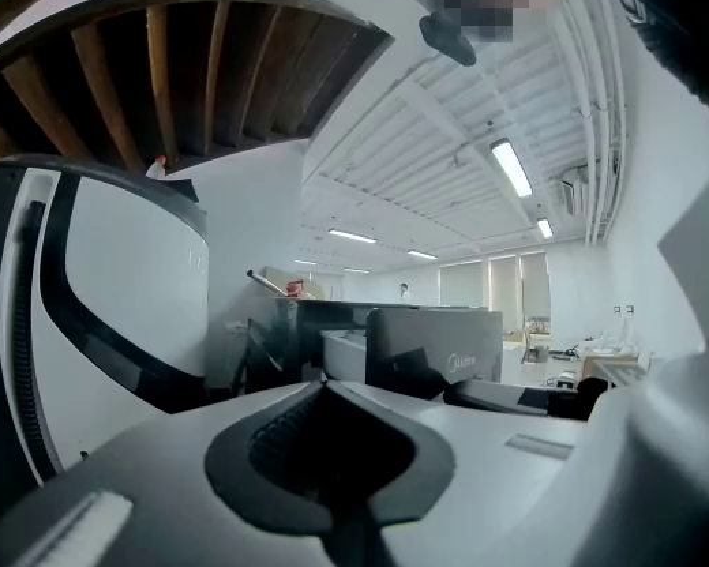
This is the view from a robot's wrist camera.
1. Not the pixel distance, the real one: how far is the point at (291, 259) from the point at (334, 116) in meters? Digits only.
1.29
2. Length of the straight line joining the point at (240, 270) and the point at (259, 289) in meters? Digits only.
0.22
3. I'm trying to figure out if the point at (334, 116) or the point at (442, 231) is closer to the camera. Which?
point at (334, 116)
